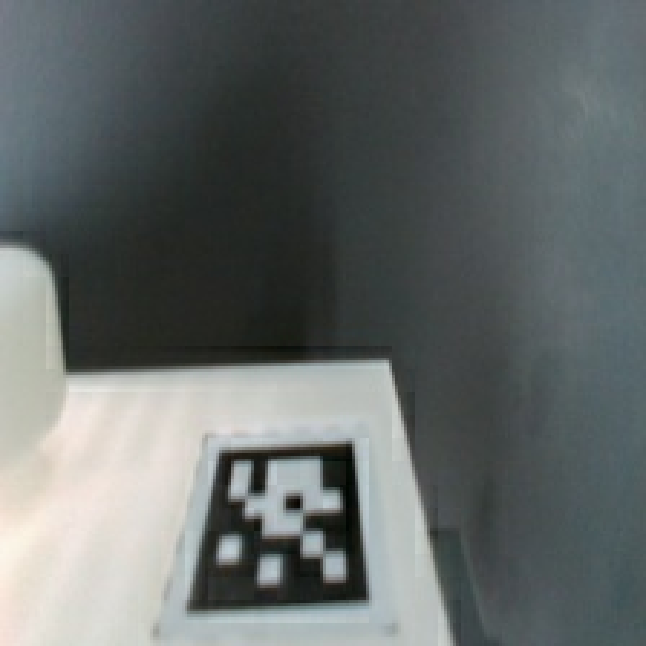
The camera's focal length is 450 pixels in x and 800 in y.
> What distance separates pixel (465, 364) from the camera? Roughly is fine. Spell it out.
one hundred seven millimetres
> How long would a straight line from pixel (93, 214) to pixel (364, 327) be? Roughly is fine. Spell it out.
sixty millimetres
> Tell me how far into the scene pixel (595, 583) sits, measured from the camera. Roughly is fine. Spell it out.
one hundred nineteen millimetres
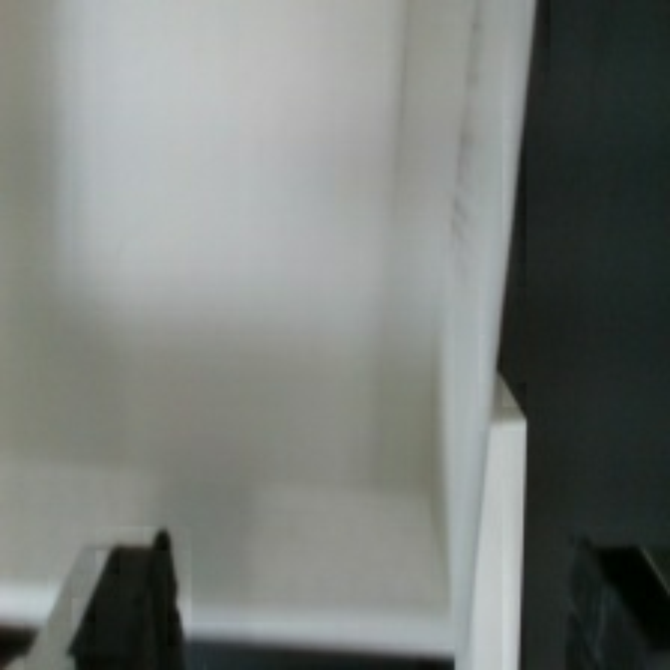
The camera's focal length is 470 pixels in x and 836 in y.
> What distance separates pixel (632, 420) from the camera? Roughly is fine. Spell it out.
two hundred twenty-nine millimetres
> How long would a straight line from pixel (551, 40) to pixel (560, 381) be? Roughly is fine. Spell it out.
eighty-seven millimetres
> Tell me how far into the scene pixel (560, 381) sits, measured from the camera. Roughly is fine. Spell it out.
two hundred twenty-four millimetres
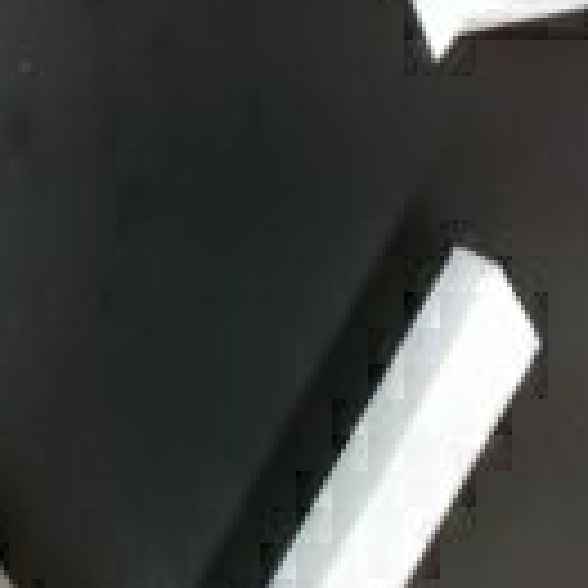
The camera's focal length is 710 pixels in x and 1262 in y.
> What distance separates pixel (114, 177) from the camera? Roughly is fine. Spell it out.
two hundred twenty-six millimetres
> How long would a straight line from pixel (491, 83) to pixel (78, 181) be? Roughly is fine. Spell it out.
one hundred forty millimetres
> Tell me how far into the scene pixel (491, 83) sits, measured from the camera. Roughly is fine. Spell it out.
two hundred forty-nine millimetres
